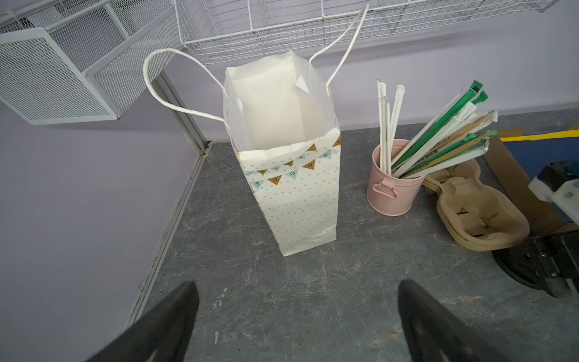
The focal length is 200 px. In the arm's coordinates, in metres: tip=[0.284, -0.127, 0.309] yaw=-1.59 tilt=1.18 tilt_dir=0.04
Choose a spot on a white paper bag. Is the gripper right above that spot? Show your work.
White paper bag: at (282, 157)
Where the gripper would land: (318, 345)
Gap right in the image ~ -0.015 m
Gap up in the image ~ 0.132 m
Image right, in the arm's axes = (cos(yaw), sin(yaw)) = (cos(-1.59), sin(-1.59)) = (-0.019, -1.000)
Image up, in the arm's axes = (-sin(yaw), cos(yaw)) = (1.000, -0.019)
Move = gap right * image right + gap up * image up = -0.015 * (-0.019, -1.000) + 0.132 * (1.000, -0.019) = (0.132, 0.012) m
Target = tip + move = (0.284, -0.127) + (0.132, 0.012) = (0.416, -0.115) m
Distance to move = sqrt(0.132**2 + 0.012**2) = 0.133 m
Lined up (within 0.02 m)? 0.133 >= 0.02, so no
